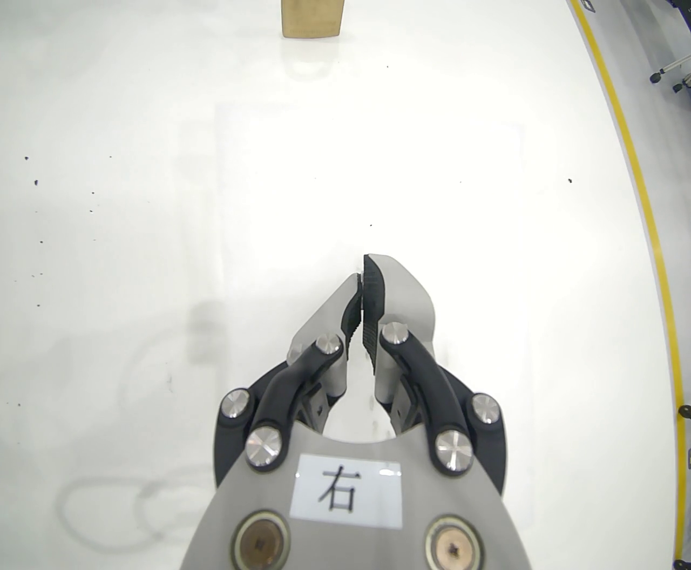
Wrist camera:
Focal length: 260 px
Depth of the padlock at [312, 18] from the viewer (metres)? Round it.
~0.18 m.
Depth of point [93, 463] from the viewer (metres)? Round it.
~0.13 m.
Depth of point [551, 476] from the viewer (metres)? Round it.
~0.17 m.
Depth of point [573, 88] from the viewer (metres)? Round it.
~0.23 m.
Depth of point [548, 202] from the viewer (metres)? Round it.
~0.21 m.
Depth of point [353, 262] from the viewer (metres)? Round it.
~0.17 m.
